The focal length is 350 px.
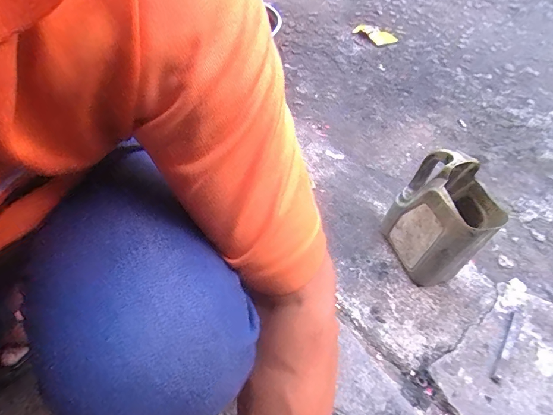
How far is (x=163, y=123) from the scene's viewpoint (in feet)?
0.577

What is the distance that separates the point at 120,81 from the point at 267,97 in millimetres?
73

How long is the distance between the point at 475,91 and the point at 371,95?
13.15 inches

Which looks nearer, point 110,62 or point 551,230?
point 110,62

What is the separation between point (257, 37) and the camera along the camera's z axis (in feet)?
0.577

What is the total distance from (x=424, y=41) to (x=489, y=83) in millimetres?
305

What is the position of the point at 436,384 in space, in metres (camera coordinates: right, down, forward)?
(0.230, 0.254, 0.499)

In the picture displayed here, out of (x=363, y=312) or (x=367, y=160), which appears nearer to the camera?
(x=363, y=312)

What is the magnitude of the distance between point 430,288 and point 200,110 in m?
0.568

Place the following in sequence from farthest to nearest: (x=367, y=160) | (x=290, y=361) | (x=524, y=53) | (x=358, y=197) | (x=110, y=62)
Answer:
1. (x=524, y=53)
2. (x=367, y=160)
3. (x=358, y=197)
4. (x=290, y=361)
5. (x=110, y=62)

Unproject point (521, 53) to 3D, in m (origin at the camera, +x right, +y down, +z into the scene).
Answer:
(1.021, -0.640, 1.447)

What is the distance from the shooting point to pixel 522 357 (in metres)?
0.545

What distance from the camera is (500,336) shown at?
0.560 meters

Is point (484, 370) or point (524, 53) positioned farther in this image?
point (524, 53)

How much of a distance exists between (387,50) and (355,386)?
1.102 meters

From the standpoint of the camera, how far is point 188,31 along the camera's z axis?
149 mm

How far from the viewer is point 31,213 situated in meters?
0.236

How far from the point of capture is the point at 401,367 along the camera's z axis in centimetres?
51.2

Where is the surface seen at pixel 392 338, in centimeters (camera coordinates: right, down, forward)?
(18.0, 20.3, 54.0)

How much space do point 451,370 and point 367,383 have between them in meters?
0.138

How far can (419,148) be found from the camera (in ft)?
2.980

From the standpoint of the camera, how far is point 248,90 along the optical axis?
7.02 inches

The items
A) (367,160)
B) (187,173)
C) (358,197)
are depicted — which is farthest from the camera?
(367,160)
